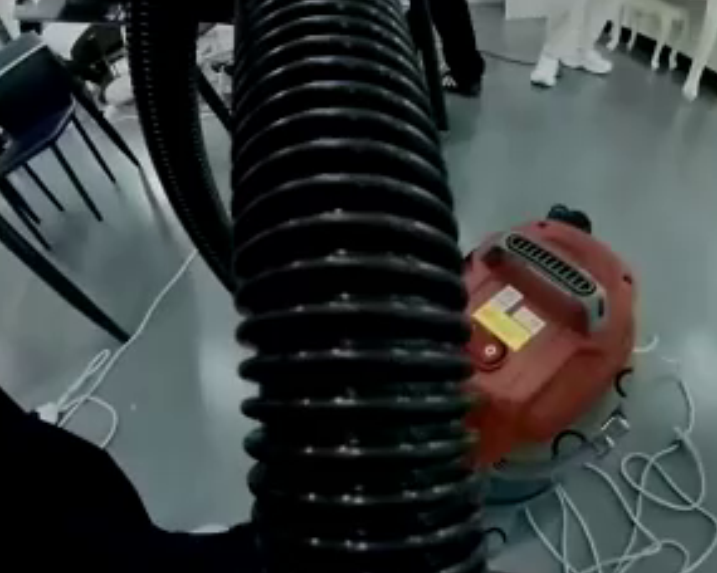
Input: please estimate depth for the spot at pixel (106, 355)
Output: 102.7 cm
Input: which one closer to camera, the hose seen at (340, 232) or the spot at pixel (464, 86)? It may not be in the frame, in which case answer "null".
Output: The hose seen at (340, 232)
